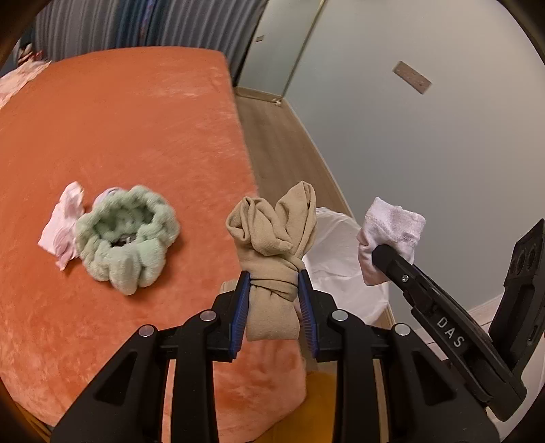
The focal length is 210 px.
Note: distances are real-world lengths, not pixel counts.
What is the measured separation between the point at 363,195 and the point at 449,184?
53.5 cm

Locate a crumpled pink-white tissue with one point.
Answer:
[63, 225]

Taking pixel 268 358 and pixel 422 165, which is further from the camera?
pixel 422 165

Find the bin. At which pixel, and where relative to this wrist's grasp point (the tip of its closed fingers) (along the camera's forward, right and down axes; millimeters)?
(340,259), offset (396, 178, 65)

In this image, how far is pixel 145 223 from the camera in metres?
0.272

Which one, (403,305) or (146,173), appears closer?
(146,173)

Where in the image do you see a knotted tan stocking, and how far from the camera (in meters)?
[272,238], 0.116 meters

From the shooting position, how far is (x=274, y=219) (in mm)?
121

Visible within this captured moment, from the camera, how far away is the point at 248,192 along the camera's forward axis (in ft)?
1.448

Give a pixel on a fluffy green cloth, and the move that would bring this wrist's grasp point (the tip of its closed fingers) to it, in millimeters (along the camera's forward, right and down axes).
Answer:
[126, 235], offset (132, -223, -13)

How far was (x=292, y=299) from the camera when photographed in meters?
0.115

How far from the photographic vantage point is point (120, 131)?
0.394 meters

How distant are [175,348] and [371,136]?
4.178ft

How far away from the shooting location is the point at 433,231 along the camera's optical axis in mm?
755

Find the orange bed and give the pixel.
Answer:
(136, 118)

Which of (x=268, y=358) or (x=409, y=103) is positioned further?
(x=409, y=103)

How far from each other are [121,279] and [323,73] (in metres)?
1.781

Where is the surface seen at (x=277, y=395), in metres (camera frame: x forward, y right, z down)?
(0.240, 0.006, 0.267)

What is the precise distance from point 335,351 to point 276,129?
5.603 feet

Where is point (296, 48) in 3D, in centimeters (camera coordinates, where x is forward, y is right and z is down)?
(148.9, 22.1, -164.9)

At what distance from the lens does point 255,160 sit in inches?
50.03

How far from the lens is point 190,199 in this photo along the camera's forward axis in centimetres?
37.3
